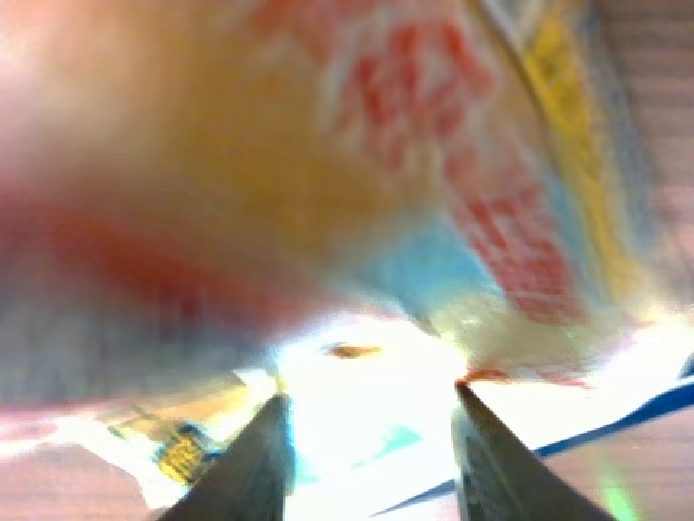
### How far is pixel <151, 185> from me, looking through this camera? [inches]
3.5 in.

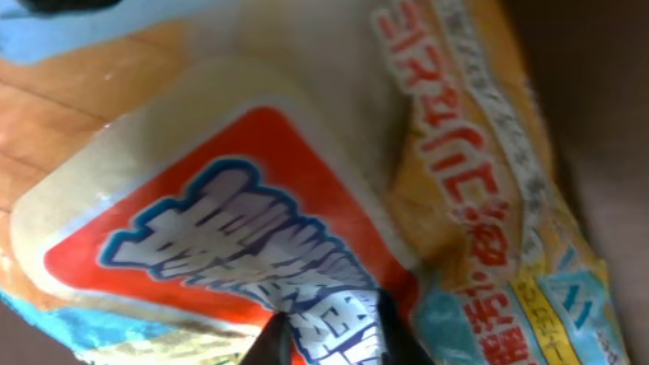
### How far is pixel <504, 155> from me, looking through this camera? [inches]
3.2 in.

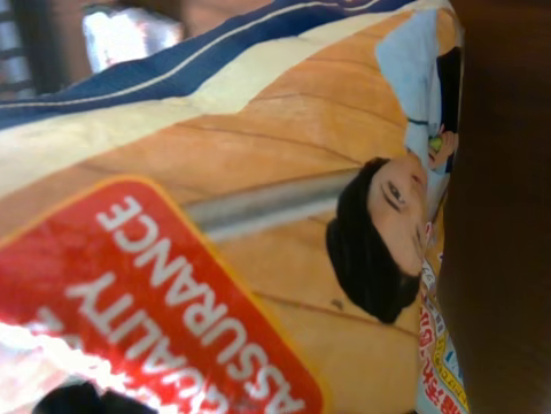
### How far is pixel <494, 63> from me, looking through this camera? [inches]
3.9 in.

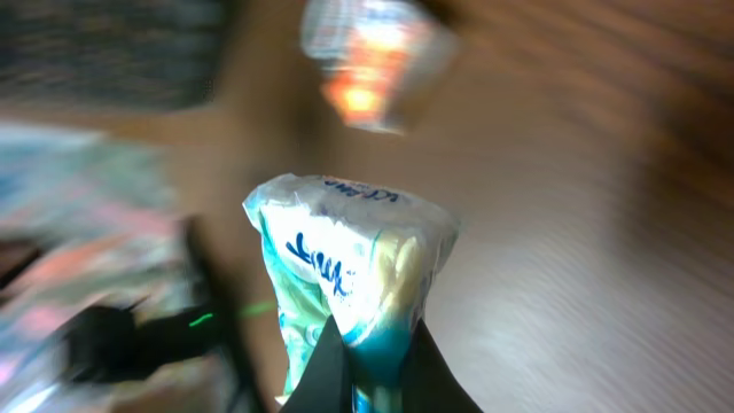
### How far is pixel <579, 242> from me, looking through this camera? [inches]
6.8 in.

